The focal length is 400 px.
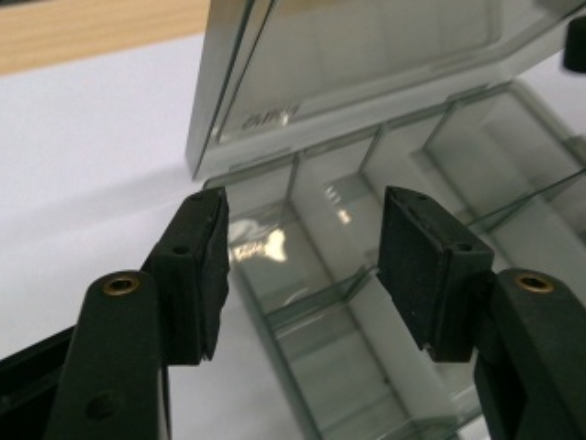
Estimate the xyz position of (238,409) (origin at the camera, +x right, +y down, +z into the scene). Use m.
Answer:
(-0.024, 0.082, 0.172)

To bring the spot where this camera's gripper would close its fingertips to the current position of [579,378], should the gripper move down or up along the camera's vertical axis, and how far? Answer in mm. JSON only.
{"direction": "down", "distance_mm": 19}

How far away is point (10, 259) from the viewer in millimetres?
187

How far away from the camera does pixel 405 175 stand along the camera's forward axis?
0.669 ft

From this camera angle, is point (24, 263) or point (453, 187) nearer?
point (24, 263)

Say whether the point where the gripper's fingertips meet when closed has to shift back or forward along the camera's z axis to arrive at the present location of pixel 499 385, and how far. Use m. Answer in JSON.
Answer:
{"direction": "back", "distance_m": 0.042}

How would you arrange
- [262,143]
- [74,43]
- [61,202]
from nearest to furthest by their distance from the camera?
1. [262,143]
2. [61,202]
3. [74,43]

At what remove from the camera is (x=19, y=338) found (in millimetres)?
171

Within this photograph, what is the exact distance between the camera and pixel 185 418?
16.7 cm

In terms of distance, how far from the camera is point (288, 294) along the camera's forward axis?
19.9 centimetres

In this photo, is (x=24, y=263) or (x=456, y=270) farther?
(x=24, y=263)

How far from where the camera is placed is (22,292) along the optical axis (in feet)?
0.593

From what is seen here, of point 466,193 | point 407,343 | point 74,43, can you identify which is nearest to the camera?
point 407,343

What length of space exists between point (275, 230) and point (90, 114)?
0.435ft

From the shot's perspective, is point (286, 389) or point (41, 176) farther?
point (41, 176)

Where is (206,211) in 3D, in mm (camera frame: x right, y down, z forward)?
(-20, -2, 93)

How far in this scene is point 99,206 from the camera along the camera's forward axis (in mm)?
207

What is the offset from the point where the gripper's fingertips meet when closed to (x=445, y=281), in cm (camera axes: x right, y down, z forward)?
(2.4, 1.0, -3.3)

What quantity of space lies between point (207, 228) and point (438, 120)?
0.598 ft

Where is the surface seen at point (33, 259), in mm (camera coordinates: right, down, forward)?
(-126, 19, 189)

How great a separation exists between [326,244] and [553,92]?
22.7 cm

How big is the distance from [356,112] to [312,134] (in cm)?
2.5

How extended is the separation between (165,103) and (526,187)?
0.679 ft

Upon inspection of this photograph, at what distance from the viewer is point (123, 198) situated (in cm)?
21.1

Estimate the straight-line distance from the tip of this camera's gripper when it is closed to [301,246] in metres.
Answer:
0.101

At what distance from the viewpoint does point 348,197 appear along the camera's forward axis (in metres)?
0.229
